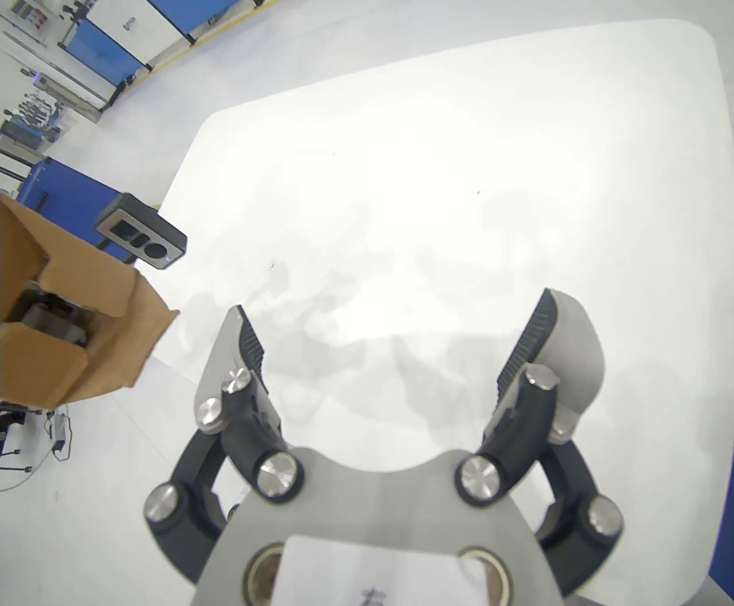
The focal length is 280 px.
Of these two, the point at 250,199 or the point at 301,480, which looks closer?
the point at 301,480

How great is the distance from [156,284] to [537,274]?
0.692 metres

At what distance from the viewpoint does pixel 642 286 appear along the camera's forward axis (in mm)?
225

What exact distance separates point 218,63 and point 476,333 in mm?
4120

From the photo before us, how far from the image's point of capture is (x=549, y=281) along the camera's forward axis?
25.7 cm

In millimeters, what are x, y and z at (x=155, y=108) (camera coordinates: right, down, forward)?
(-2930, -2422, 3427)

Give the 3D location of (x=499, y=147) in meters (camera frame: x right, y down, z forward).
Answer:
(0.148, -0.167, 0.322)

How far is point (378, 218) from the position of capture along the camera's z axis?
1.198 feet

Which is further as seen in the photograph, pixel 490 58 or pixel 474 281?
pixel 490 58

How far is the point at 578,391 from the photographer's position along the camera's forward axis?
0.239 feet

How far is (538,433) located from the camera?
0.200 feet

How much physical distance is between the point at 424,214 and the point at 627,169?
20.0cm

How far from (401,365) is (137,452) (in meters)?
2.023

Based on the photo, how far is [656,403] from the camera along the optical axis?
0.198 meters

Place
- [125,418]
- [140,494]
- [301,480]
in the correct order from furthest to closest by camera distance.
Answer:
1. [125,418]
2. [140,494]
3. [301,480]

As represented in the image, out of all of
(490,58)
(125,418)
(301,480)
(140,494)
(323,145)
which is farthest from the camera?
(125,418)

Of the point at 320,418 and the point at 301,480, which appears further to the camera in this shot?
the point at 320,418

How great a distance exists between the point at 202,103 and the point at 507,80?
11.452ft

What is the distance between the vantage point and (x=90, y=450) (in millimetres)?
1686

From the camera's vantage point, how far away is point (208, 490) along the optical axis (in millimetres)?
70

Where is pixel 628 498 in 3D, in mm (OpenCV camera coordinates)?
(188, 155, 188)

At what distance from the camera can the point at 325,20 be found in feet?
6.912

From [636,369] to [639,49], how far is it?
0.359 metres
